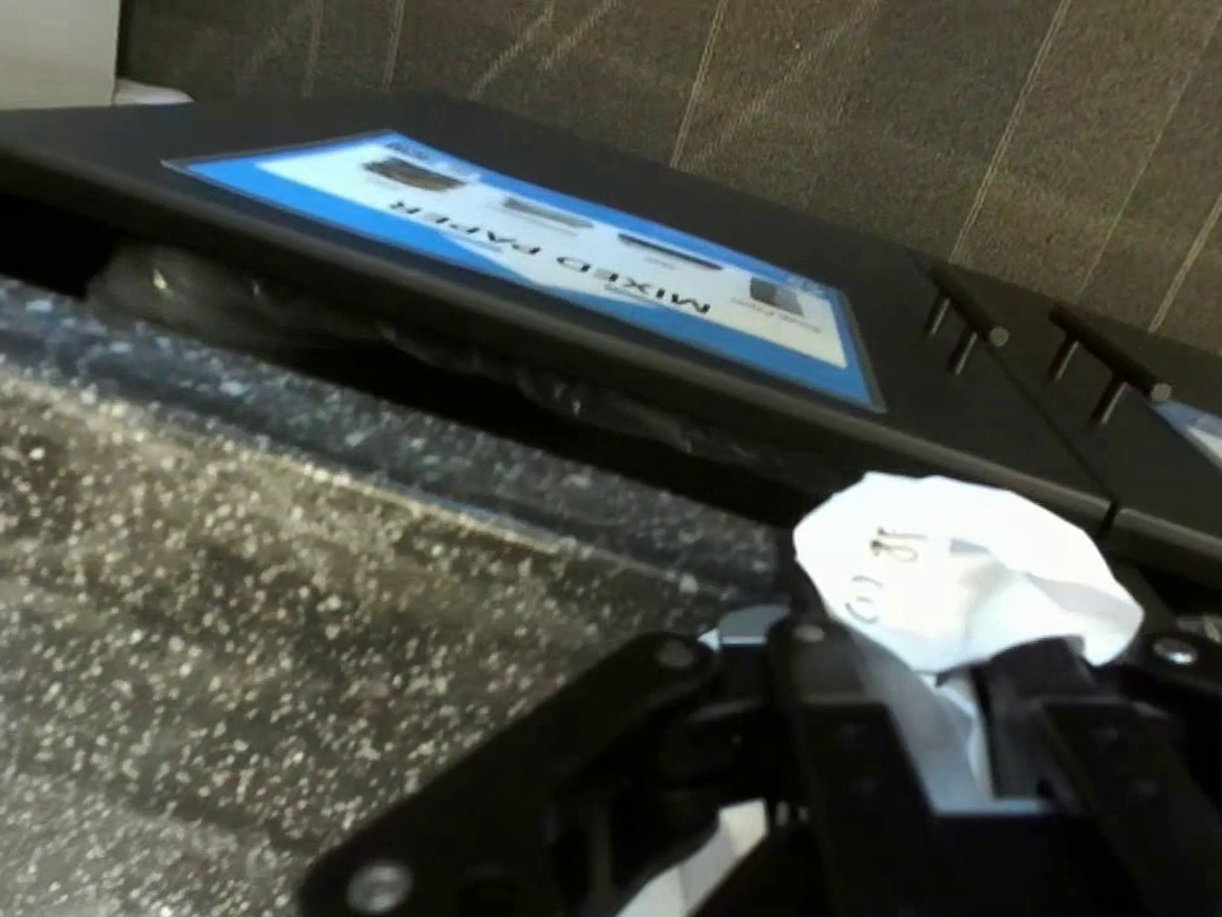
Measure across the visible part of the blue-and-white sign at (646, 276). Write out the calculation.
Actual span ≈ 28.3 cm
Endpoints: (279, 150), (857, 348)
Apparent span = sqrt((857 - 279)^2 + (348 - 150)^2) = 611 px
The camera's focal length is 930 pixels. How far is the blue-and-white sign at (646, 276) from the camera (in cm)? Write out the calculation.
Distance from the camera = focal length * actual span / apparent span = 930 * 28.3 / 611 = 43.1 cm
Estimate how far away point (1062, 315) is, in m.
0.552
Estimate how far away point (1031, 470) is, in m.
0.358
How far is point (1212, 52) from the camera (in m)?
0.873
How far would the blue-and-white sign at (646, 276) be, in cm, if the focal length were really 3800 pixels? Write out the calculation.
Distance from the camera = focal length * actual span / apparent span = 3800 * 28.3 / 611 = 176.0 cm
